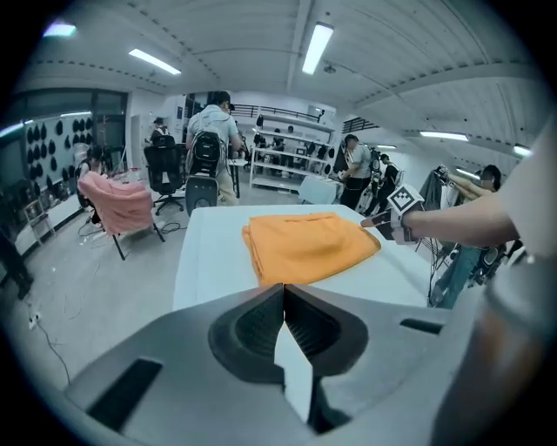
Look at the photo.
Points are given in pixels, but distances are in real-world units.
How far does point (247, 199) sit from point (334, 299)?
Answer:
about 266.5 centimetres
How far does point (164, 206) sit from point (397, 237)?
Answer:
about 273.2 centimetres
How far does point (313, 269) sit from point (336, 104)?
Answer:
about 447.5 centimetres
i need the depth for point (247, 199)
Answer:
about 259.8 centimetres
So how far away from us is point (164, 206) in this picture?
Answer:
about 176.8 centimetres
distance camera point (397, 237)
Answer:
about 30.8 centimetres
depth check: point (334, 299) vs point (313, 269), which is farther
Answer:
point (313, 269)
